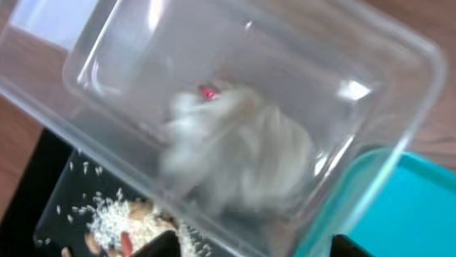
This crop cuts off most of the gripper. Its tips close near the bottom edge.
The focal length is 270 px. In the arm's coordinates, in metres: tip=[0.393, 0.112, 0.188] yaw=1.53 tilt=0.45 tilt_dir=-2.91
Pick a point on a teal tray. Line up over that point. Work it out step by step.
Teal tray: pixel (438, 227)
Where the gripper would land: (277, 177)
Offset right in the picture ~ 0.160 m
Offset up in the picture ~ -0.045 m
Picture right, in the arm's axes = (cos(yaw), sin(yaw)) = (cos(1.53), sin(1.53)) = (0.041, 0.999)
Picture up, in the arm's axes = (-sin(yaw), cos(yaw)) = (-0.999, 0.041)
Move = offset right * picture right + offset up * picture up = 0.160 * (0.041, 0.999) + (-0.045) * (-0.999, 0.041) = (0.052, 0.158) m
Goal = tip + move = (0.393, 0.112) + (0.052, 0.158) = (0.445, 0.270) m
Distance to move = sqrt(0.052**2 + 0.158**2) = 0.166 m
Lined up before moving (within 0.02 m)? 0.166 >= 0.02, so no
